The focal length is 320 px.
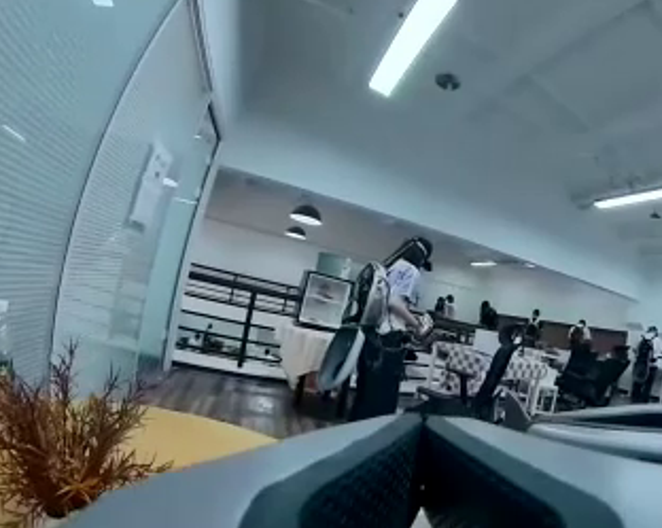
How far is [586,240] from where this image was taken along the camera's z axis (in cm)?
449.7

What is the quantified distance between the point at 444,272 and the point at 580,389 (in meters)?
2.68

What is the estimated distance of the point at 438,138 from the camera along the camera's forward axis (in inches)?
154.66

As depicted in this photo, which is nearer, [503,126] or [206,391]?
[206,391]

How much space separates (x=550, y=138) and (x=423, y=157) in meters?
1.74

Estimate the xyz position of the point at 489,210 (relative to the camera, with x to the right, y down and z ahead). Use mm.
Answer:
(2185, -769, 4088)

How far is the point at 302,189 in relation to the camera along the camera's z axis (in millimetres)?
3597

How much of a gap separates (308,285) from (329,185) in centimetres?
135.3

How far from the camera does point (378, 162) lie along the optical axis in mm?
3785

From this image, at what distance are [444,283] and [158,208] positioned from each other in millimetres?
4108

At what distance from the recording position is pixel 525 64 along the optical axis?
2499 millimetres

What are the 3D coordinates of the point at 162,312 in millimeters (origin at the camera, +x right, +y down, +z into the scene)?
(-1519, 424, 2855)

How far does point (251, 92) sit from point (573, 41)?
10.965 feet

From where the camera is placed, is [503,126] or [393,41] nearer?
[393,41]

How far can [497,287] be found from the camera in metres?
4.95

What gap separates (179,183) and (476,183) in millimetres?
3586

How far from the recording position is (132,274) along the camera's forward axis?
195.3 centimetres

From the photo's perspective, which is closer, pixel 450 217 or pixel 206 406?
pixel 206 406

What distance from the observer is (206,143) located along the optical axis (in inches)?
112.00

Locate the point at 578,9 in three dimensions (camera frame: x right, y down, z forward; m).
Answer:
(1.850, -2.149, 1.682)

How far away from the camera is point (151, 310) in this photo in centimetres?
252.6
